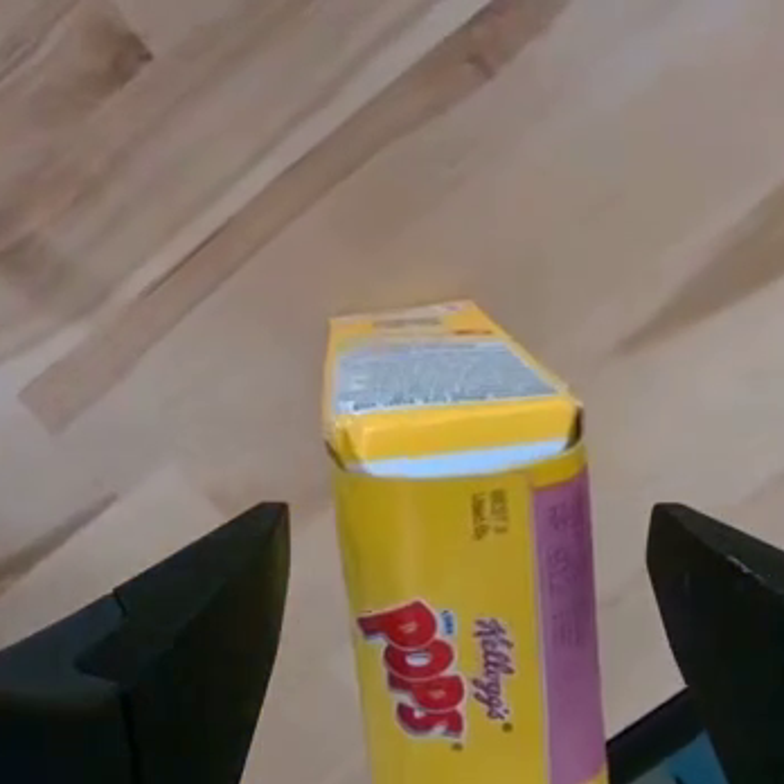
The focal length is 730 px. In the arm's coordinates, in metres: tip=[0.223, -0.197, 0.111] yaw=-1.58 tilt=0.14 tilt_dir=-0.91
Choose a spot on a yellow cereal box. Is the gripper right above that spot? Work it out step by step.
Yellow cereal box: at (449, 417)
Where the gripper would land: (479, 539)
Gap right in the image ≈ -0.004 m
Gap up in the image ≈ 0.018 m
Image right, in the arm's axes = (cos(yaw), sin(yaw)) = (cos(-1.58), sin(-1.58)) = (-0.009, -1.000)
Image up, in the arm's axes = (-sin(yaw), cos(yaw)) = (1.000, -0.009)
Move = gap right * image right + gap up * image up = -0.004 * (-0.009, -1.000) + 0.018 * (1.000, -0.009) = (0.018, 0.004) m
Target = tip + move = (0.223, -0.197) + (0.018, 0.004) = (0.241, -0.193) m
Length of the move = sqrt(0.018^2 + 0.004^2) = 0.018 m
Lined up (within 0.02 m)? 0.018 < 0.02, so yes
